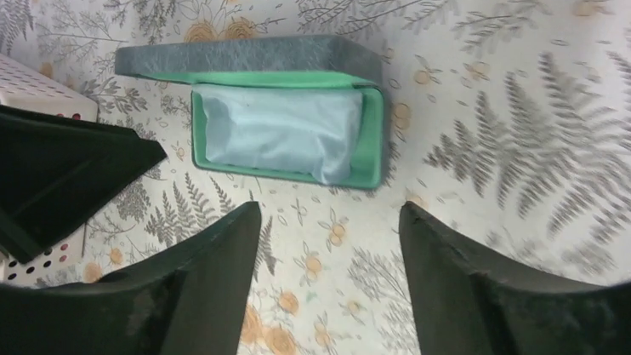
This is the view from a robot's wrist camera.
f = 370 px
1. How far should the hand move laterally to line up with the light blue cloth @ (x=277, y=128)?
3.8 centimetres left
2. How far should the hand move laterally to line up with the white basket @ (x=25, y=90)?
27.3 centimetres left
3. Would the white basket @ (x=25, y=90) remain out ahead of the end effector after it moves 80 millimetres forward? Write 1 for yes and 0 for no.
1
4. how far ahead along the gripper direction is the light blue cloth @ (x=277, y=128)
11.3 centimetres
